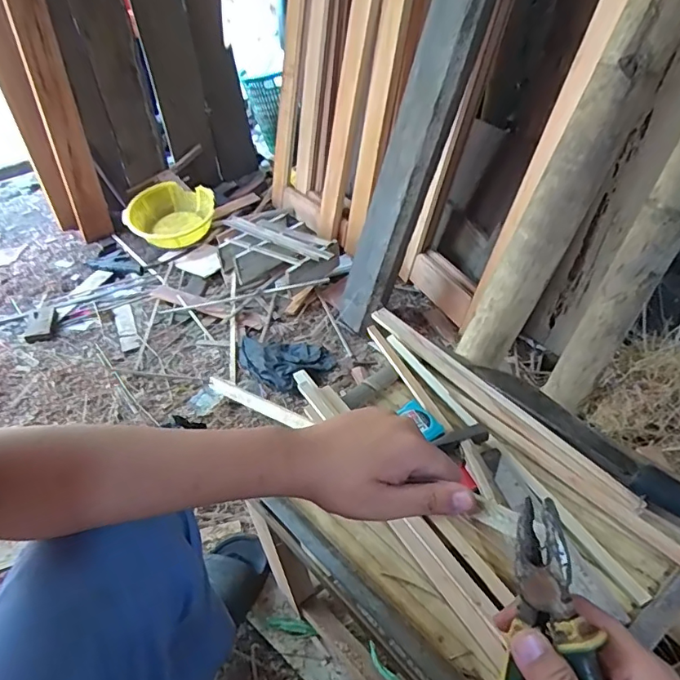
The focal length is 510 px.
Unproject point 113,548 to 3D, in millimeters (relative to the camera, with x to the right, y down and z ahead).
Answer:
(-176, 162, 368)

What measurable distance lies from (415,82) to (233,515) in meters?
0.974

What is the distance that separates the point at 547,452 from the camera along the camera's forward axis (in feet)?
1.878

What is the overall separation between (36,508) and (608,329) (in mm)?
966

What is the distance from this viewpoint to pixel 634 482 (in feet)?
1.672

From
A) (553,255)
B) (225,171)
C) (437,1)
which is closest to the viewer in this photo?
(553,255)

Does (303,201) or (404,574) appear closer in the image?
(404,574)

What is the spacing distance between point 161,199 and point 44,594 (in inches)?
66.05

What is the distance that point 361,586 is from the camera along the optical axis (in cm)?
47.0

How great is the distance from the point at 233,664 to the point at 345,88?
1.429 metres

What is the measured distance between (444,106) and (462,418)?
0.760m

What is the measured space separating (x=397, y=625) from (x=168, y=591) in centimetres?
21.0

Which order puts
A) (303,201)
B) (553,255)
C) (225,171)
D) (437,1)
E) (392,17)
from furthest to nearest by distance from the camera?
(225,171) → (303,201) → (392,17) → (437,1) → (553,255)

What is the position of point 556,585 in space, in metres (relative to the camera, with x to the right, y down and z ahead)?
(0.118, 0.135, 0.270)

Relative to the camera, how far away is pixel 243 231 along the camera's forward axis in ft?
5.256

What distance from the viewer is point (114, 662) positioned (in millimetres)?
352

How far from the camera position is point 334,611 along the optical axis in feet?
2.540

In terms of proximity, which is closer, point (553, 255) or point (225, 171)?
point (553, 255)

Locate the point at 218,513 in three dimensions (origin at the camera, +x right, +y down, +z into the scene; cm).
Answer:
(-24.3, 34.6, 96.0)

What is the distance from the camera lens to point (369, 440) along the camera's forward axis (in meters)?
0.353

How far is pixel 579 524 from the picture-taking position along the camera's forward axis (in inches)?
19.69

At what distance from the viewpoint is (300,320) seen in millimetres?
1419
